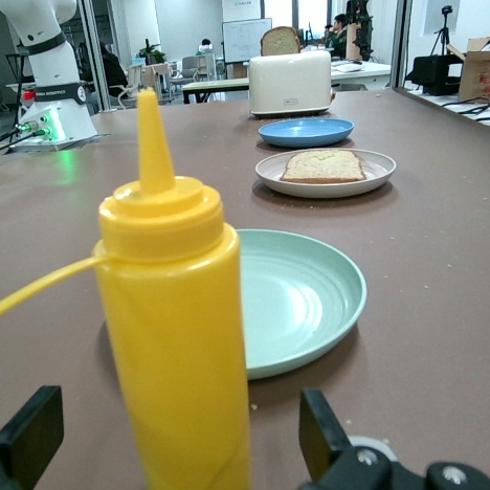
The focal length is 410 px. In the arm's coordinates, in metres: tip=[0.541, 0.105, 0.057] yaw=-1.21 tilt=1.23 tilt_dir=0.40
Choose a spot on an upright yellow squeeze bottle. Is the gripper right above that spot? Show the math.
Upright yellow squeeze bottle: at (179, 354)
Where the gripper would land: (185, 397)
Offset right in the picture ≈ 0.005 m
Offset up in the picture ≈ -0.023 m (measured parallel to the ground, though from here the point appears above the landing spot)
Picture right, in the arm's axes = (cos(yaw), sin(yaw)) = (cos(-1.21), sin(-1.21)) = (0.353, -0.936)
Picture up, in the arm's axes = (-sin(yaw), cos(yaw)) = (0.936, 0.353)
Move = offset right × picture right + offset up × picture up = 0.005 × (0.353, -0.936) + (-0.023) × (0.936, 0.353) = (-0.020, -0.013) m
Goal = tip + move = (0.541, 0.105) + (-0.020, -0.013) = (0.521, 0.092) m
Distance to move = √((-0.020)² + (-0.013)²) = 0.024 m
Lined up (within 0.02 m)? 0.024 ≥ 0.02, so no
